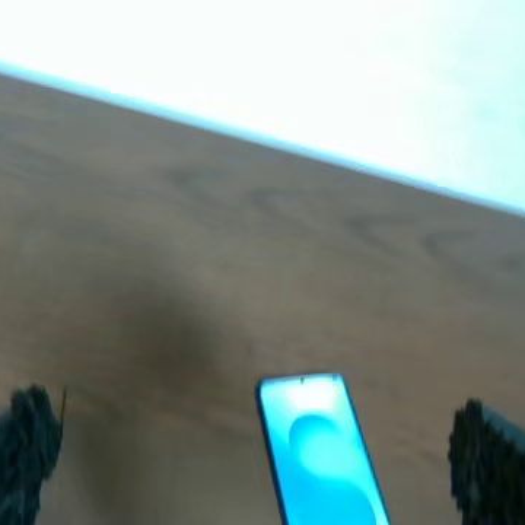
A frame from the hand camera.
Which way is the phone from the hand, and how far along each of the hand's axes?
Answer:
1.8 in to the right, 7.9 in down and 6.6 in forward
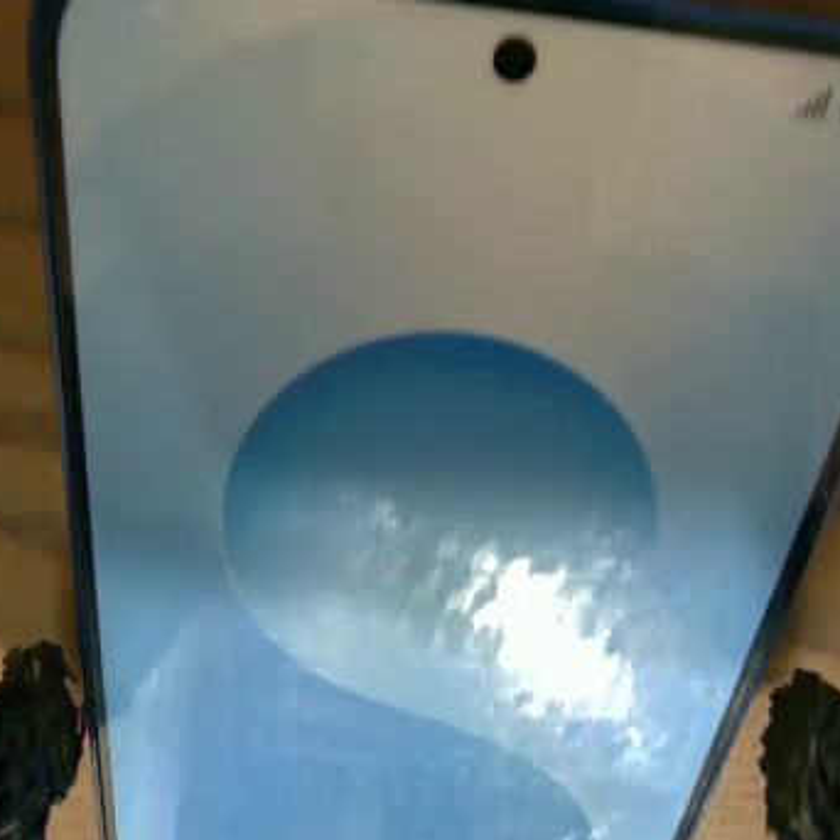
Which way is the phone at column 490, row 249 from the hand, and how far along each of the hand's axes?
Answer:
0.3 in to the right, 2.2 in up and 0.0 in back
